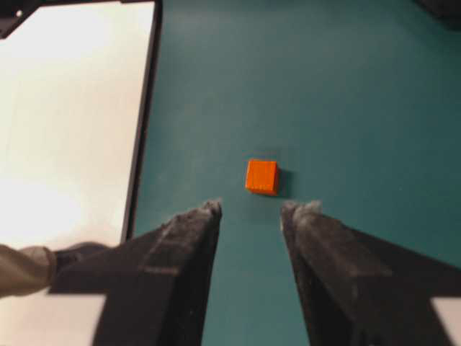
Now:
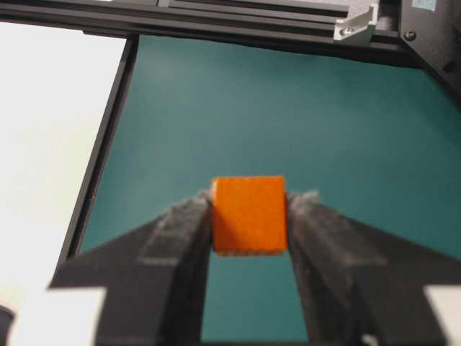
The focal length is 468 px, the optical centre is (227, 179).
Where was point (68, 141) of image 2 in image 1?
[117, 61]
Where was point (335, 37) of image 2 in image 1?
out of view
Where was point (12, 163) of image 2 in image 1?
[80, 84]
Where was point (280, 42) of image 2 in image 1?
out of view
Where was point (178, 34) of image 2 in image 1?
out of view
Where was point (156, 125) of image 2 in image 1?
[180, 37]
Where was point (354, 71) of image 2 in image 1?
out of view
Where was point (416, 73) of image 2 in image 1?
out of view
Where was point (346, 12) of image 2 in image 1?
out of view
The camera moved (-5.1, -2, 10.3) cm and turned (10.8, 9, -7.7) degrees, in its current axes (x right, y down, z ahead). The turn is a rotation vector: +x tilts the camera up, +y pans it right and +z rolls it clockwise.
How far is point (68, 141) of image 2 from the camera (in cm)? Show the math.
Match in image 1: (117, 61)
Lens distortion: small
With the camera's turn undone = (117, 61) rotated by (-10.8, -9, 7.7) degrees = (52, 129)
Parallax in x = 52 - 68 = -16 px
Pixels from centre = 52 - 227 = -175 px
Depth = (focal length * move right - pixels from centre * move ahead) / parallax = (468 * (-5.1) - (-175) * 10.3) / (-16) = (-2386.8 - (-1802.5)) / (-16) = -584.3 / (-16) = 36.5 cm
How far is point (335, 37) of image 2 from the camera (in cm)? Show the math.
Match in image 1: out of view, so can't triangulate
Depth: about 36.9 cm
